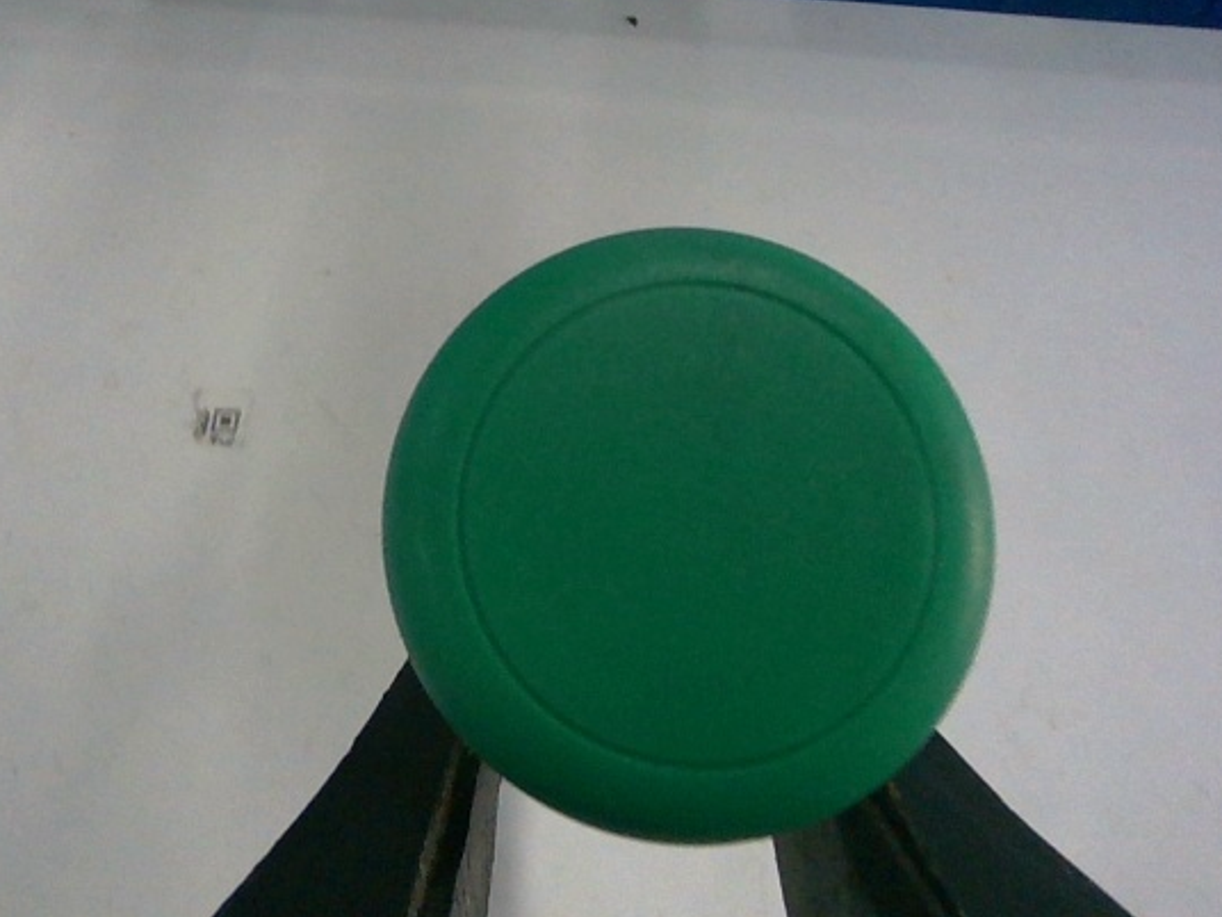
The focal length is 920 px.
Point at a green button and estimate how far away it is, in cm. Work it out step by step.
Location: (691, 514)
Opposite edges: (688, 231), (688, 838)
Span in the image = 838 - 231 = 607 px
Real span ≈ 4.2 cm
Distance = focal length · real span / span in the image = 920 · 4.2 / 607 = 6.4 cm
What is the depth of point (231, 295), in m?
0.303
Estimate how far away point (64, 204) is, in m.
0.323
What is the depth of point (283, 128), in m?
0.347
